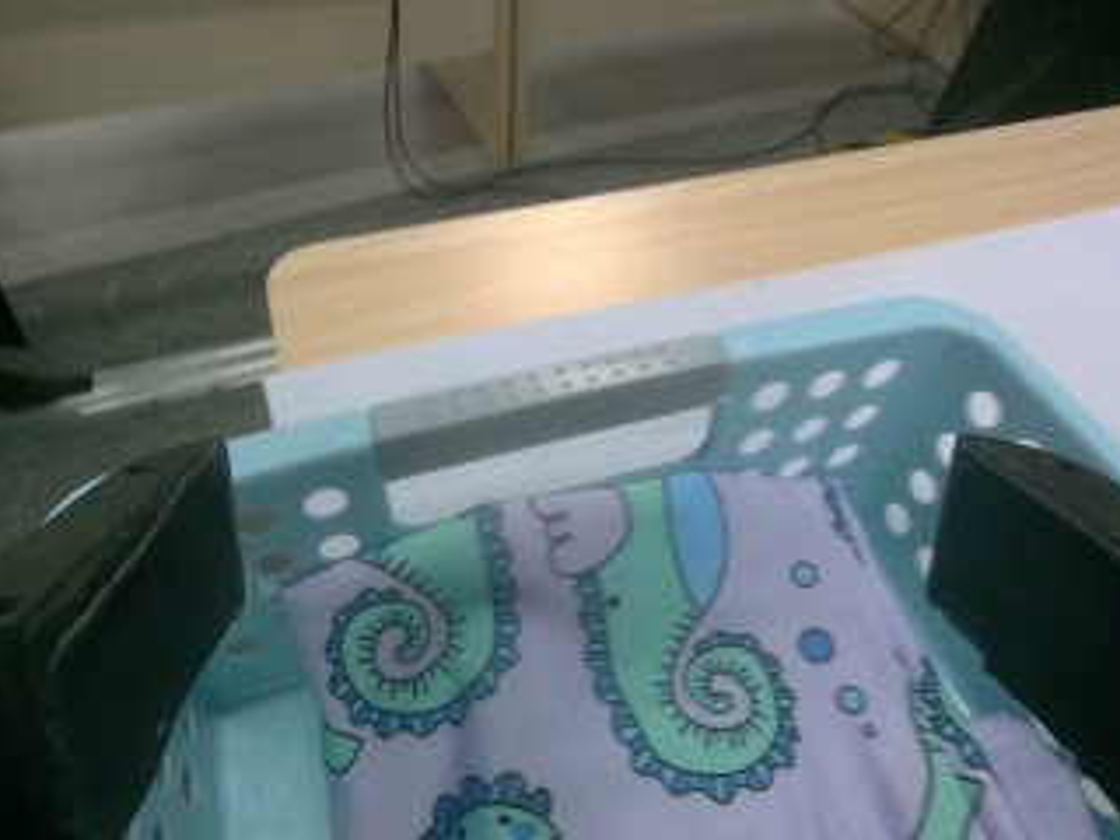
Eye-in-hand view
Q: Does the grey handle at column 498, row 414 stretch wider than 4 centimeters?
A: No
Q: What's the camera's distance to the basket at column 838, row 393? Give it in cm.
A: Roughly 18.6 centimeters.
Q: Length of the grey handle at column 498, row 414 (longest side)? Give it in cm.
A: Best guess, 7.9 centimeters.
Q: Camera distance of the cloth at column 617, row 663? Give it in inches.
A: Approximately 6.8 inches.
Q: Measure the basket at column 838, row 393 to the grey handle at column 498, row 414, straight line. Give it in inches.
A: I get 3.4 inches.
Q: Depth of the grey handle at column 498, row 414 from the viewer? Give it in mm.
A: I'd estimate 160 millimeters.
